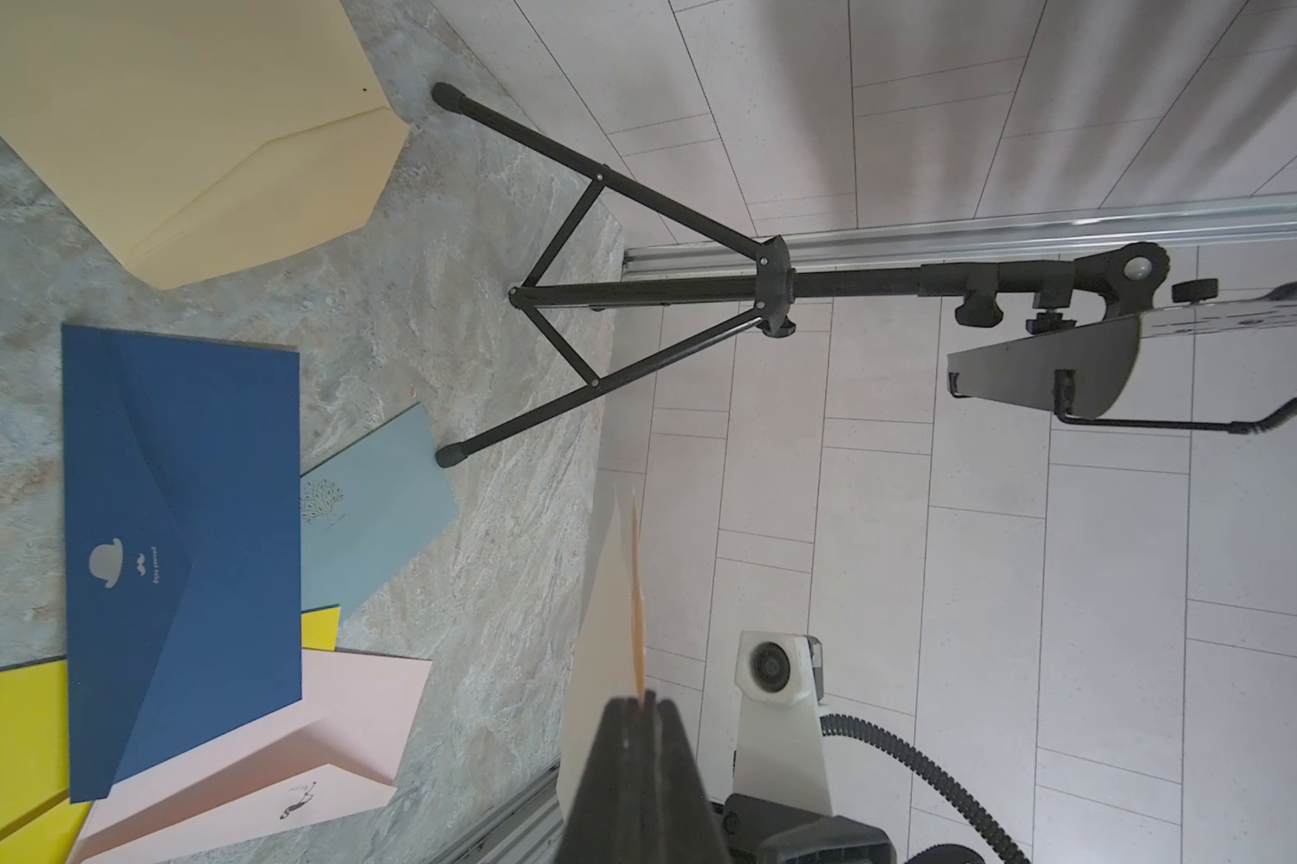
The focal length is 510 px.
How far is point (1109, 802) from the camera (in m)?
0.534
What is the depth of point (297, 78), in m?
0.331
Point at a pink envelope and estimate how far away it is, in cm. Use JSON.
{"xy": [305, 765], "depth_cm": 35.9}
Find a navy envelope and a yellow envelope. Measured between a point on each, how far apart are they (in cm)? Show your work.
Navy envelope: at (177, 410), depth ~ 28.8 cm
Yellow envelope: at (167, 71), depth ~ 27.3 cm
Offset in the image plane ~ 16.9 cm
Depth offset = 28.8 - 27.3 = 1.5 cm
Straight-line distance = sqrt(offset in the image plane**2 + depth offset**2) = sqrt(16.9**2 + 1.5**2) = 17.0 cm
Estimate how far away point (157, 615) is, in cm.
25.8
